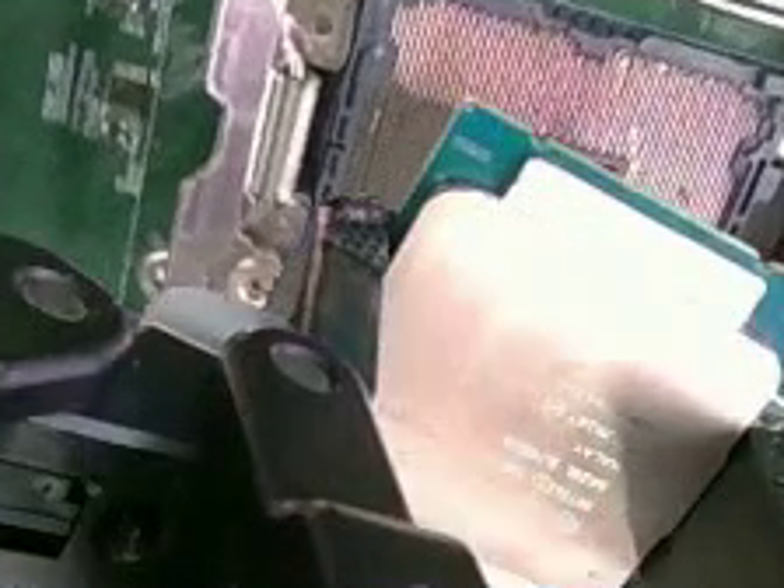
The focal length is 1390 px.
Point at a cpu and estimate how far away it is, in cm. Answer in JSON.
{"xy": [568, 411], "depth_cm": 15.6}
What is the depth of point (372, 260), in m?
0.14
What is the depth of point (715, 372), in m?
0.15
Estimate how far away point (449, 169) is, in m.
0.14
